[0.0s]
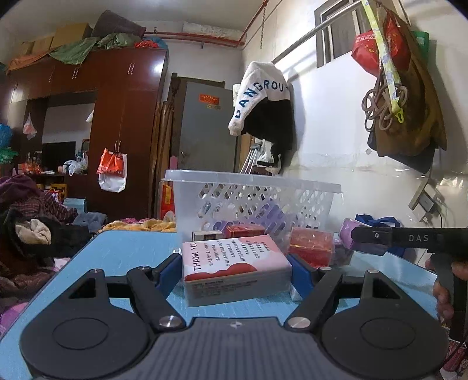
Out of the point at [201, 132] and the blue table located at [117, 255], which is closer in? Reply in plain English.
The blue table located at [117, 255], by the look of it.
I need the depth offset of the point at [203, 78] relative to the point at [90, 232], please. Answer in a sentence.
The point at [203, 78] is farther by 5.2 ft.
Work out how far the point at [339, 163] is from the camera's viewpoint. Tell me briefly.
3.4 ft, roughly.
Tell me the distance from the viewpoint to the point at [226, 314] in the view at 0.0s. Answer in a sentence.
The point at [226, 314] in the view at 0.0s sits about 0.6 ft away.
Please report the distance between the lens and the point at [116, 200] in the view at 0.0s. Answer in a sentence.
It's 7.3 ft away.
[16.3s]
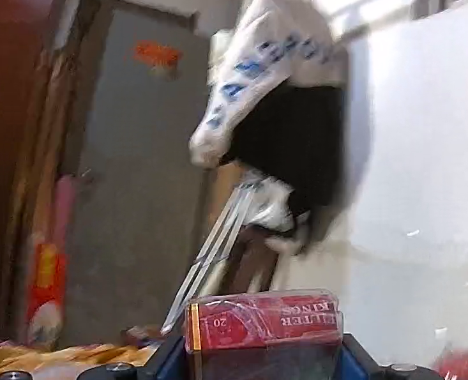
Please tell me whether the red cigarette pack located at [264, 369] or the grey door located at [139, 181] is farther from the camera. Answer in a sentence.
The grey door lies farther out.
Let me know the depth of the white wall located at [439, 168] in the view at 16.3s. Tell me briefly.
3.5 ft, roughly.
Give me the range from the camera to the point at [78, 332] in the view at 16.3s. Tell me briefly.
Roughly 8.4 ft from the viewpoint.
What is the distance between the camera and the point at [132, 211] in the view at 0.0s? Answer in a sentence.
The point at [132, 211] in the view at 0.0s sits about 7.6 ft away.
